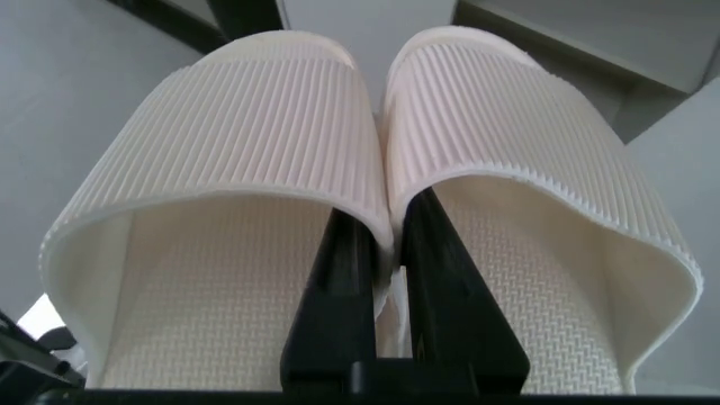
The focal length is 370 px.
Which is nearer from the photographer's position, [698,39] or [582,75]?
[698,39]

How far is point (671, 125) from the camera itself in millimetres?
399

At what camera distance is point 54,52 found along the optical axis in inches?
40.15

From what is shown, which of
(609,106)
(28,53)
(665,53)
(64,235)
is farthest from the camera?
(28,53)

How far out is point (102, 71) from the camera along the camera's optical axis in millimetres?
986

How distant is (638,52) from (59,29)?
138.2 centimetres

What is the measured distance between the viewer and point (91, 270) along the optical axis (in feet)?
0.39

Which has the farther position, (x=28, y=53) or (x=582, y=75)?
(x=28, y=53)

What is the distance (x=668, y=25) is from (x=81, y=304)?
595 millimetres

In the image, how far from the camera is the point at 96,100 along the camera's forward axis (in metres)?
0.95

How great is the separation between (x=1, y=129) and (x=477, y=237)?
1.28 m

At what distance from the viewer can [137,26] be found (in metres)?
1.03

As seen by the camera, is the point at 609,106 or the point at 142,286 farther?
the point at 609,106

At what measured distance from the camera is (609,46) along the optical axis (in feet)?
1.38

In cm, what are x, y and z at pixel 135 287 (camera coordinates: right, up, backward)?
(-8.1, -3.2, -13.1)

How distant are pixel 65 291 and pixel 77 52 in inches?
48.25

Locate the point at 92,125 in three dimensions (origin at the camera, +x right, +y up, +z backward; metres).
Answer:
(-0.680, 0.190, -0.926)

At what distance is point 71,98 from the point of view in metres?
0.96

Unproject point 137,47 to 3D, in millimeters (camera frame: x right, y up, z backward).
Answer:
(-612, 419, -1003)

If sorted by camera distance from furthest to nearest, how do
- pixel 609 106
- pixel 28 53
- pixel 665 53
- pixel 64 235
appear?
pixel 28 53 > pixel 609 106 > pixel 665 53 > pixel 64 235

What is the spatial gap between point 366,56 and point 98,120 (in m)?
0.76

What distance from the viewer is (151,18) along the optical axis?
3.332 ft

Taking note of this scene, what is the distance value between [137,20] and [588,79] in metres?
1.15
